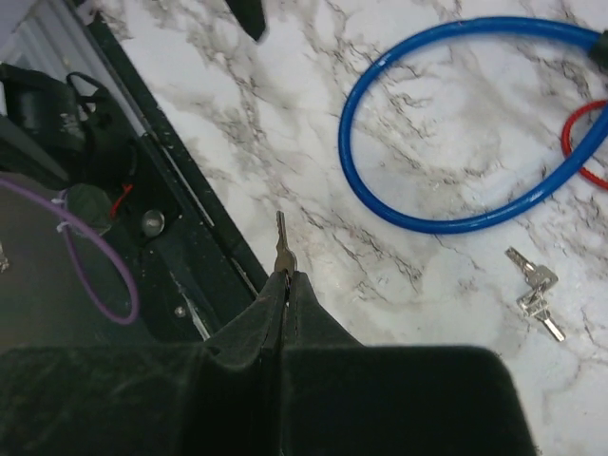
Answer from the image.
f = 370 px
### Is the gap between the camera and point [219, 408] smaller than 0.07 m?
Yes

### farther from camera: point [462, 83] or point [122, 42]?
point [122, 42]

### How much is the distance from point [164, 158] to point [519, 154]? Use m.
0.357

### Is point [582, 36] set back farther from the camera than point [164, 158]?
No

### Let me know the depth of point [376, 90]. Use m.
0.342

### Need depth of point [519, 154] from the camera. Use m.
0.299

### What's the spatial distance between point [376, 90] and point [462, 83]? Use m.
0.073

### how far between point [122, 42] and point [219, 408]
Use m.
0.525

